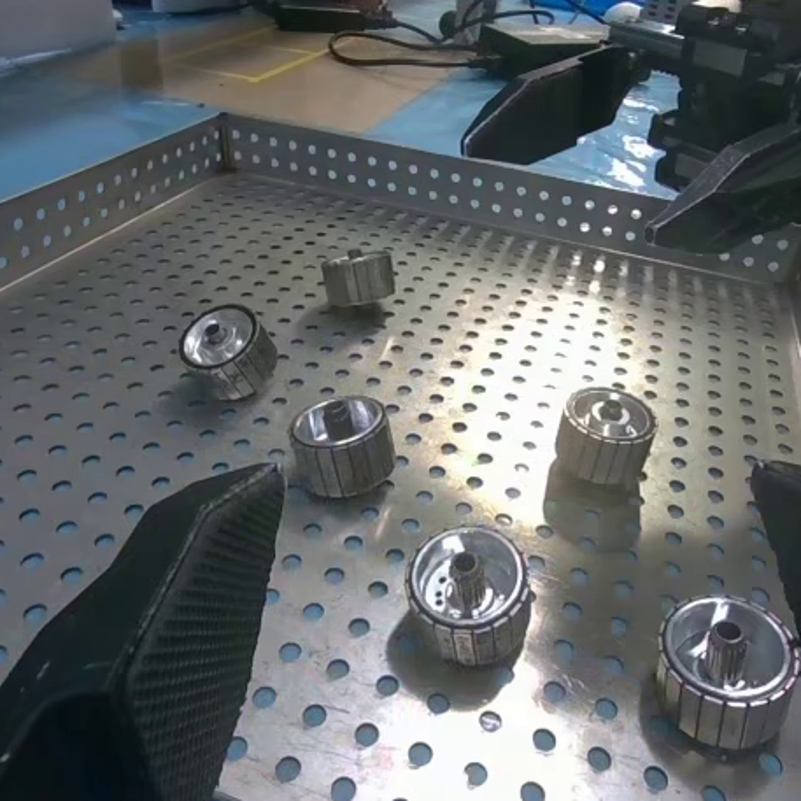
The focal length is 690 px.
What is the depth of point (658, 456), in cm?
28.2
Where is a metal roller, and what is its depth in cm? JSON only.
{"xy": [340, 437], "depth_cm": 24.5}
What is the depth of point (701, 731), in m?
0.184
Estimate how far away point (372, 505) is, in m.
0.250
